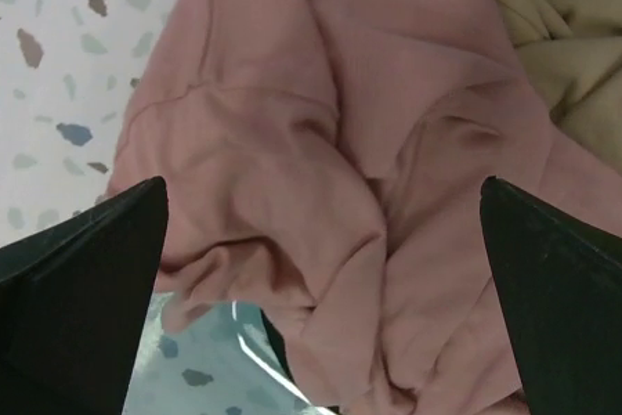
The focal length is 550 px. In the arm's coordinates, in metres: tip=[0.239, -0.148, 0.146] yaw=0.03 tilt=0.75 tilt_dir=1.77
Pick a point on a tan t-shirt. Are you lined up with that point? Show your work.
Tan t-shirt: at (621, 24)
Going straight down, the gripper lands at: (335, 173)
Gap right in the image: about 0.106 m
Gap up in the image: about 0.049 m
Image right, in the arm's axes = (cos(yaw), sin(yaw)) = (cos(0.03), sin(0.03)) = (1.000, 0.030)
Image up, in the arm's axes = (-sin(yaw), cos(yaw)) = (-0.030, 1.000)
Move = gap right * image right + gap up * image up = 0.106 * (1.000, 0.030) + 0.049 * (-0.030, 1.000) = (0.105, 0.052) m
Target = tip + move = (0.239, -0.148) + (0.105, 0.052) = (0.344, -0.096) m
Length of the move = sqrt(0.105^2 + 0.052^2) = 0.117 m
Lined up (within 0.02 m)? 0.117 >= 0.02, so no
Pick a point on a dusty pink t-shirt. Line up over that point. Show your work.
Dusty pink t-shirt: at (317, 105)
Going straight down, the gripper lands at: (335, 173)
Gap right in the image: about -0.004 m
Gap up in the image: about 0.021 m
Image right, in the arm's axes = (cos(yaw), sin(yaw)) = (cos(0.03), sin(0.03)) = (1.000, 0.030)
Image up, in the arm's axes = (-sin(yaw), cos(yaw)) = (-0.030, 1.000)
Move = gap right * image right + gap up * image up = -0.004 * (1.000, 0.030) + 0.021 * (-0.030, 1.000) = (-0.005, 0.021) m
Target = tip + move = (0.239, -0.148) + (-0.005, 0.021) = (0.234, -0.127) m
Length of the move = sqrt((-0.005)^2 + 0.021^2) = 0.022 m
Lined up before the move (within 0.02 m)? 0.022 >= 0.02, so no
